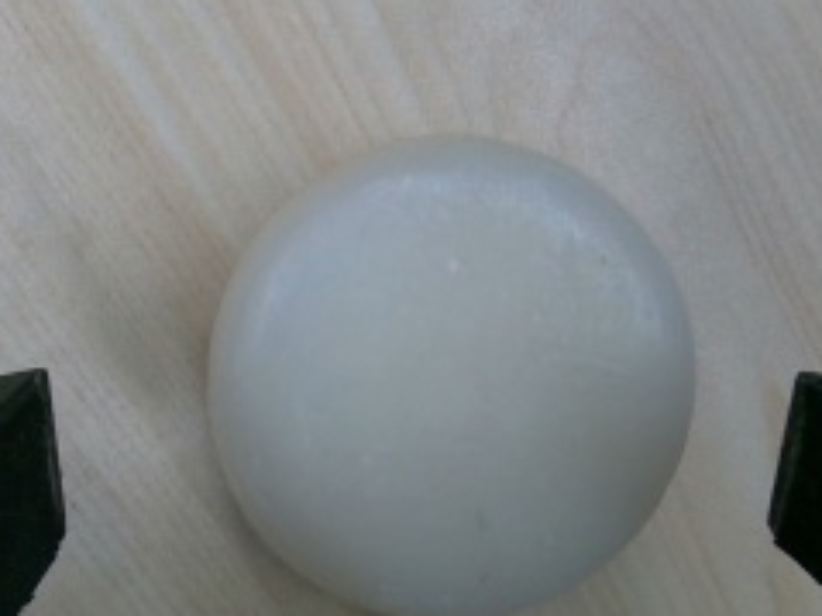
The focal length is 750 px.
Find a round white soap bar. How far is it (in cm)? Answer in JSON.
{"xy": [452, 376], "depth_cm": 9.5}
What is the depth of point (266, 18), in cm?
11.8
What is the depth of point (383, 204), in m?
0.10
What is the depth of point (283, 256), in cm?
9.6
